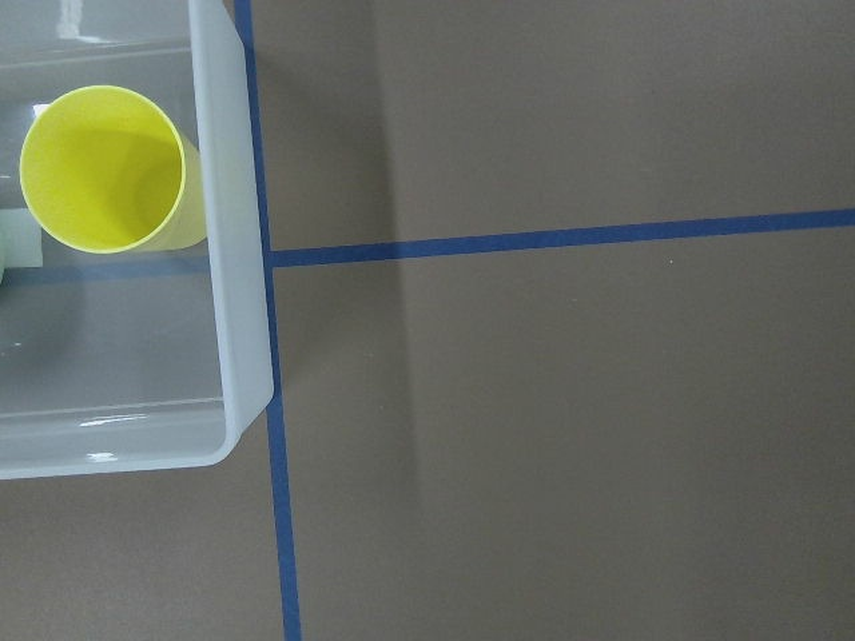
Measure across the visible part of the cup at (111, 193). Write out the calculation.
Actual size ≈ 8.1 cm
Edge pixels: (104, 86), (116, 253)
Size in the image = √((116 − 104)² + (253 − 86)²) = 167 px
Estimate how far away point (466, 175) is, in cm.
36.6
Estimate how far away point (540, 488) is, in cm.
36.9
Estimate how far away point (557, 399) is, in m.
0.37
